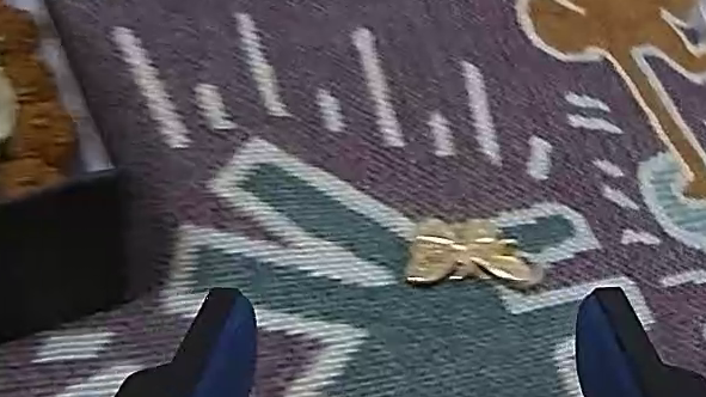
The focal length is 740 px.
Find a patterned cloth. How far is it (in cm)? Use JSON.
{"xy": [348, 6], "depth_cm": 31.1}
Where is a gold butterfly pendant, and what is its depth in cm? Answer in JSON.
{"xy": [448, 249], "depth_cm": 23.3}
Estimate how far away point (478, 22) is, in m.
0.333
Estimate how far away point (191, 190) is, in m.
0.223
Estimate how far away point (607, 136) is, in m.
0.307
